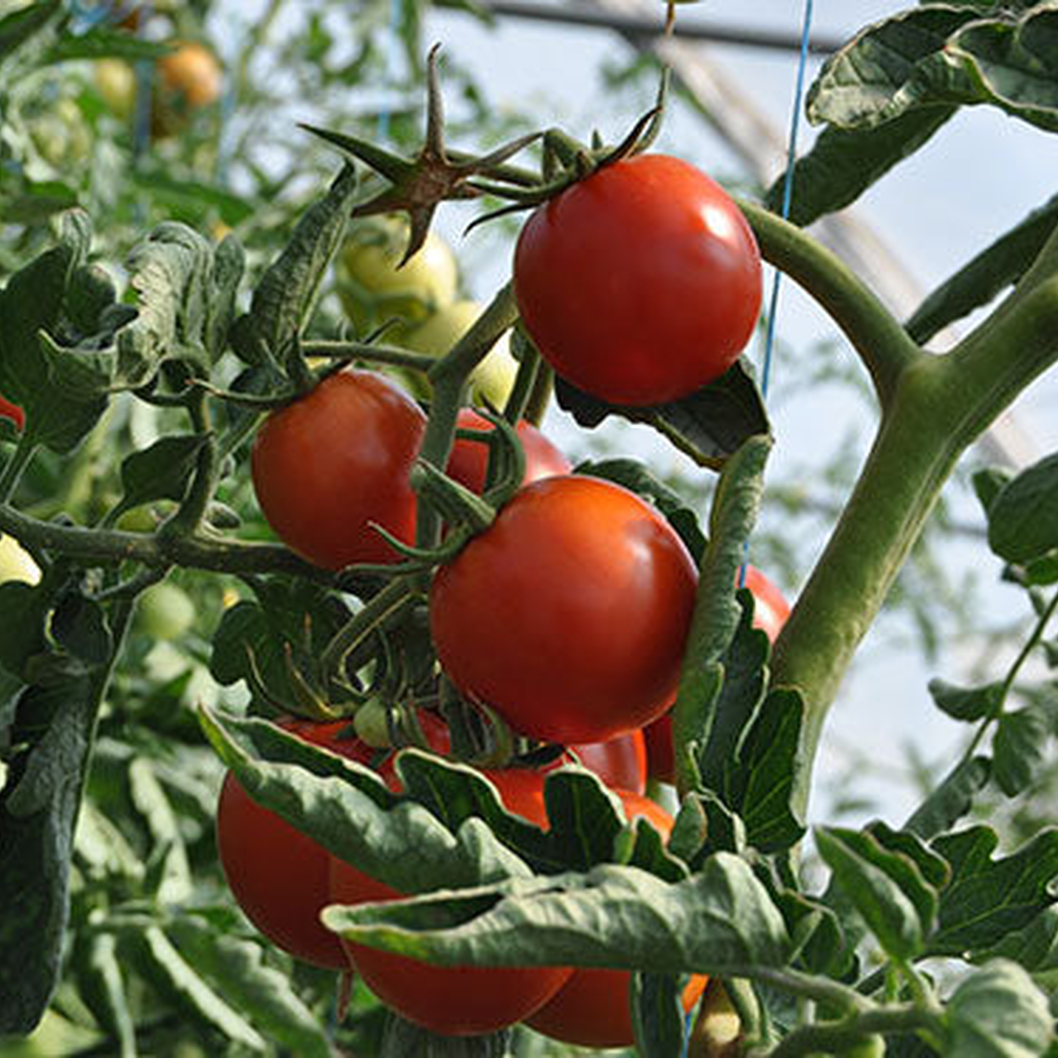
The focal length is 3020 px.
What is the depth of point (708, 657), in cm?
73.0
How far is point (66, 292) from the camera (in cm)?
76.1
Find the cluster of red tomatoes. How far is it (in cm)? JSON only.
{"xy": [524, 572], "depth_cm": 74.6}
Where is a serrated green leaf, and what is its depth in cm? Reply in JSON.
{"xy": [589, 920], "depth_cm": 60.3}
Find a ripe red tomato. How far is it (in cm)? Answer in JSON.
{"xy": [567, 612], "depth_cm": 74.0}
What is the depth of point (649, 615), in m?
0.754
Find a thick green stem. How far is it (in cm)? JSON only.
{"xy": [949, 431], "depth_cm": 79.1}
